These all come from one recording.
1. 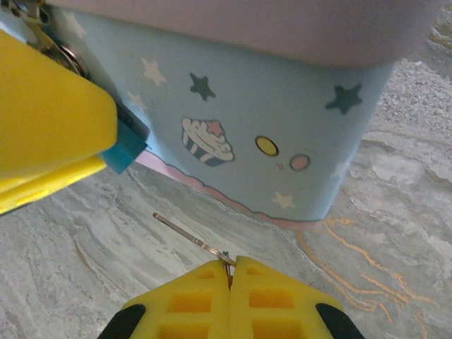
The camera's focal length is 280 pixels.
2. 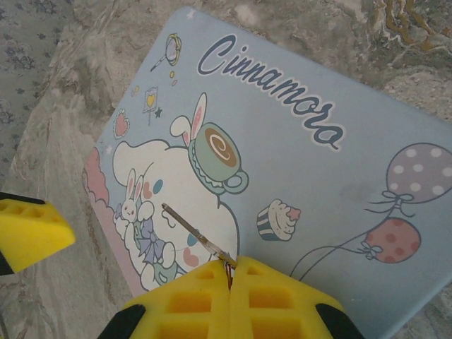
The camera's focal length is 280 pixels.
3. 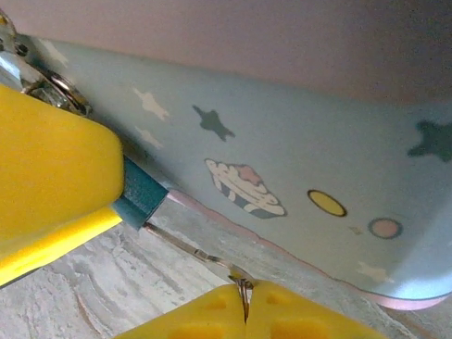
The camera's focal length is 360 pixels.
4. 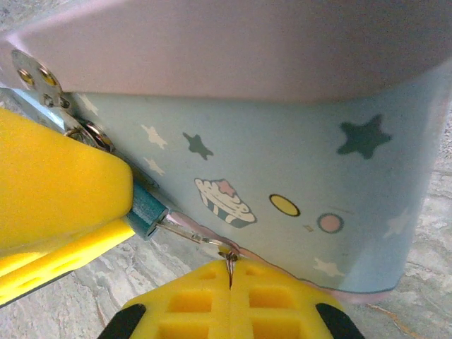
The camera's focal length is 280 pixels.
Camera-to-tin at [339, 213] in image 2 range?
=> Around 83 millimeters.
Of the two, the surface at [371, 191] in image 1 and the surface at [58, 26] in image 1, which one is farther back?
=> The surface at [371, 191] in image 1 is more distant.
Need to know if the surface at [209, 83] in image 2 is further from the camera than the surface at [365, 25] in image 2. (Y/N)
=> N
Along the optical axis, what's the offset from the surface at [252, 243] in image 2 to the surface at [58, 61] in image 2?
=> It's 384 millimeters deeper.
